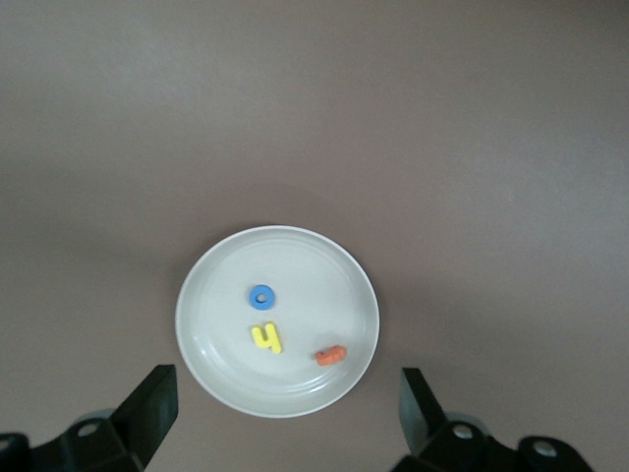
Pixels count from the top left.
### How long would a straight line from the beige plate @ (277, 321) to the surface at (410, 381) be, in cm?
27.2 centimeters.

